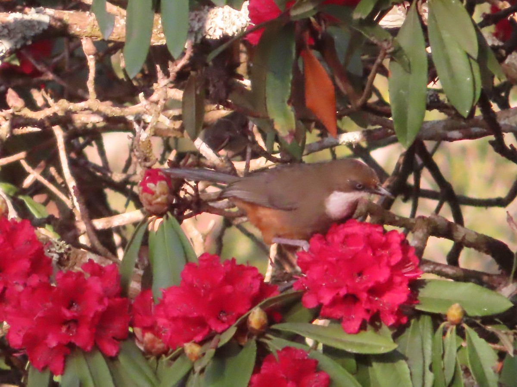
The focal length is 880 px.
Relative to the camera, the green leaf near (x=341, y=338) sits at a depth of 847 mm.
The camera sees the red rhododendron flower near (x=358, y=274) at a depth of 842 mm.
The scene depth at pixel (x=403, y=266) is 862 mm.
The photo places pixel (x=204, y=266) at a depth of 855 mm.
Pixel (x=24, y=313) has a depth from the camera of 880 mm.
